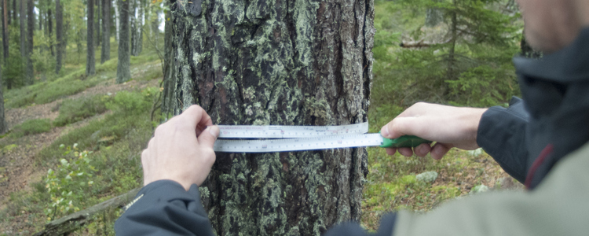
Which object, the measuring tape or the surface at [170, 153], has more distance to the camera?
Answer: the measuring tape
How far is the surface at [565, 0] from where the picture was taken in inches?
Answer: 9.7 inches
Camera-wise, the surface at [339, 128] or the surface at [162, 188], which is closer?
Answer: the surface at [162, 188]
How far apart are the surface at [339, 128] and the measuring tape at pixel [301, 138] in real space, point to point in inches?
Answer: 2.3 inches
